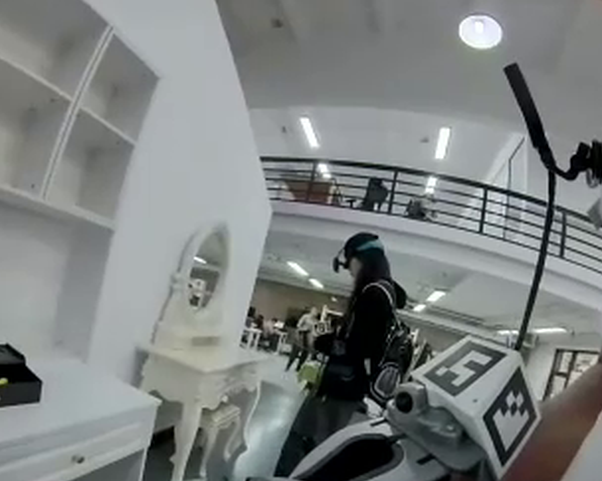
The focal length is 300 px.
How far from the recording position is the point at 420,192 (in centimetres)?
478.1

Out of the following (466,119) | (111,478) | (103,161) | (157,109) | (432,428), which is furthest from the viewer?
(466,119)

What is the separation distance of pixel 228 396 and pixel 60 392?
1160 millimetres

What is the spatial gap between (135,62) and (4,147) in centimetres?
54.8

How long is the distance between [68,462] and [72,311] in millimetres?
642

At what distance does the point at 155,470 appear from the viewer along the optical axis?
130.3cm

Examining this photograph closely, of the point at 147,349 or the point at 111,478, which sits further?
the point at 147,349

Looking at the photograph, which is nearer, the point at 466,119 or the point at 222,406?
the point at 222,406

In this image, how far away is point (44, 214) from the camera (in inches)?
34.19

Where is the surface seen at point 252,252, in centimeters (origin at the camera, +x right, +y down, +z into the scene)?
(-42.7, 9.7, 266.9)

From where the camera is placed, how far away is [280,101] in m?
4.971

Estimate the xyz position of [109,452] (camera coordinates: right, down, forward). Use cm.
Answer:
(-48.8, 52.4, 53.2)

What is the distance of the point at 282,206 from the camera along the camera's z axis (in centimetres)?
489.8

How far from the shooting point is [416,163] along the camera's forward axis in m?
5.218

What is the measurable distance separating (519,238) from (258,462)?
451.8cm

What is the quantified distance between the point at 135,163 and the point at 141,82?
1.243ft

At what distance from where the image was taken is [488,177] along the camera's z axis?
497.8 cm

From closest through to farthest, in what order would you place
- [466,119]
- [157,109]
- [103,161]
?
[103,161] < [157,109] < [466,119]

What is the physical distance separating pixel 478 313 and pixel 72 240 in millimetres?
6247

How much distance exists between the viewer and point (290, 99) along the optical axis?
16.194 feet

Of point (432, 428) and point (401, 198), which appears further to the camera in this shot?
point (401, 198)

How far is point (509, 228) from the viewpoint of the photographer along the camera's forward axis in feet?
13.381

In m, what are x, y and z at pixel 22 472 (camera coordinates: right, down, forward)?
(-0.534, 0.412, 0.300)
